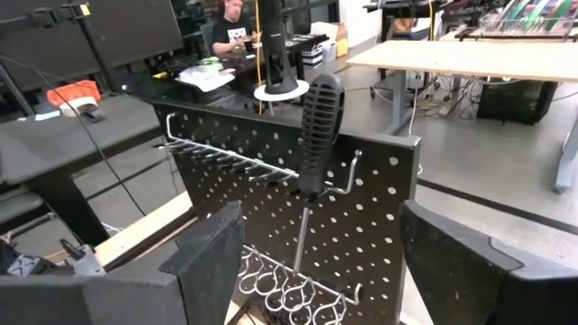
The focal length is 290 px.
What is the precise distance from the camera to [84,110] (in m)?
1.07

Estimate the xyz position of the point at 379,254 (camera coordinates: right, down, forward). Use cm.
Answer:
(7.3, 7.8, 25.1)

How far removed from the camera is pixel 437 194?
6.322 feet

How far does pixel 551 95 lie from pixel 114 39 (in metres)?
3.88

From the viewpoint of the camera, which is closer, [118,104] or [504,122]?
[118,104]

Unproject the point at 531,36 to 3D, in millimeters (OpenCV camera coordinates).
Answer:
(1686, -904, 2058)

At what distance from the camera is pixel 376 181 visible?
8.55 inches

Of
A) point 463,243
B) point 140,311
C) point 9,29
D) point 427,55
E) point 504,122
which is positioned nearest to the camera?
point 140,311

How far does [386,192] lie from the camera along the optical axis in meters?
0.22

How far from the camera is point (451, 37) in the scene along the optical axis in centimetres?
249.1

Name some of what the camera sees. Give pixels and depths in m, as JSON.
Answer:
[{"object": "black-handled screwdriver", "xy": [316, 122], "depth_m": 0.198}]

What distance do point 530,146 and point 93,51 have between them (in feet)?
9.39

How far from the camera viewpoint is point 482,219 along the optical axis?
1698 mm

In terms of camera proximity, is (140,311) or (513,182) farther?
(513,182)

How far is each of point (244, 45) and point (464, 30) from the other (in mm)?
1954

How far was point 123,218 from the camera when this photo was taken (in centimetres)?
216.8

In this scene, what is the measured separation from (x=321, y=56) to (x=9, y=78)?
12.326 feet

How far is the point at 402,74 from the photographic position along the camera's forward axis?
241.2 cm
